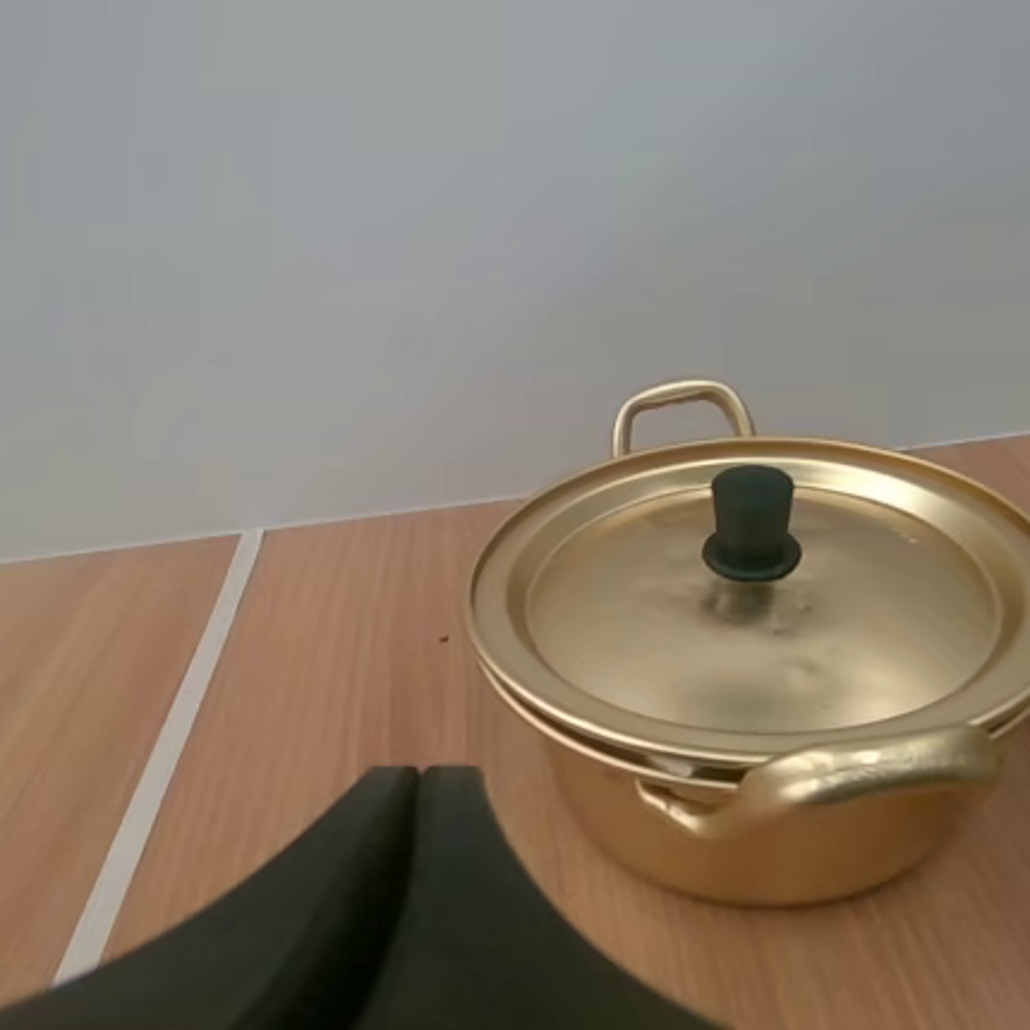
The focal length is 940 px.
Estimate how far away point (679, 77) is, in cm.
38.3
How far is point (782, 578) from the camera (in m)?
0.262
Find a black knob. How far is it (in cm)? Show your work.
Location: (755, 520)
Edge pixels: (752, 465), (752, 583)
Span in the image = 583 - 465 = 118 px
Actual span ≈ 3.3 cm
Distance = focal length × actual span / span in the image = 940 × 3.3 / 118 = 26.3 cm
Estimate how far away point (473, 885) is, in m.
0.085
